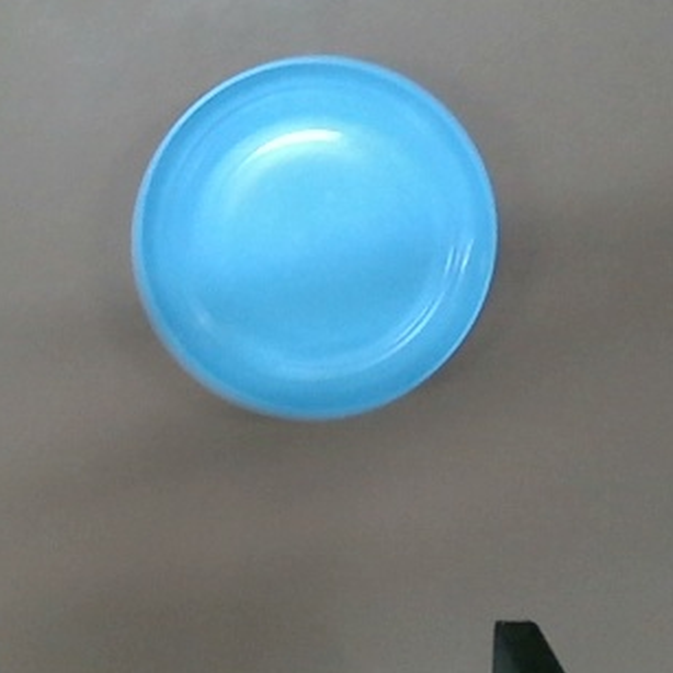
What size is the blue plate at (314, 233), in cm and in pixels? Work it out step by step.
Real size ~ 19.9 cm
Opposite edges: (185, 367), (444, 108)
Size in pixels = sqrt((444 - 185)**2 + (367 - 108)**2) = 366 px
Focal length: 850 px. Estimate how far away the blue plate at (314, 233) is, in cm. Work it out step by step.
Distance from the camera = focal length * real size / size in pixels = 850 * 19.9 / 366 = 46.2 cm
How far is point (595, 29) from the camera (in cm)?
46.8
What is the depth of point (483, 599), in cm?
54.1
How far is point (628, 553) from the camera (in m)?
0.538
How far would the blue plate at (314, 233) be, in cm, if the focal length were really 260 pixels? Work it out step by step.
Distance from the camera = focal length * real size / size in pixels = 260 * 19.9 / 366 = 14.1 cm
